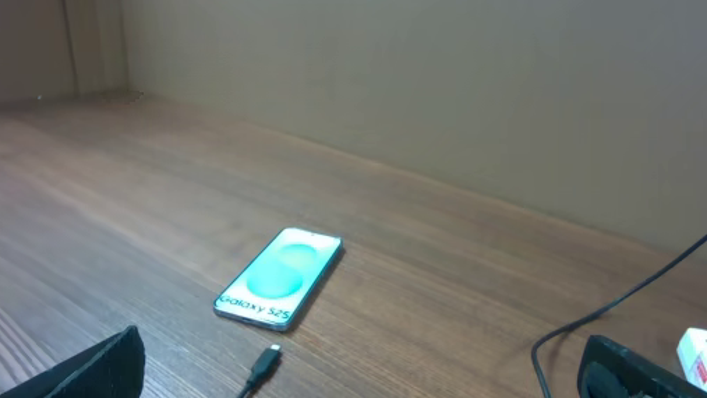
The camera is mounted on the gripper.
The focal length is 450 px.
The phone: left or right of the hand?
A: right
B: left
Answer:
B: left
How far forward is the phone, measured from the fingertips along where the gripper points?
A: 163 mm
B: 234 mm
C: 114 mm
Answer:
B: 234 mm
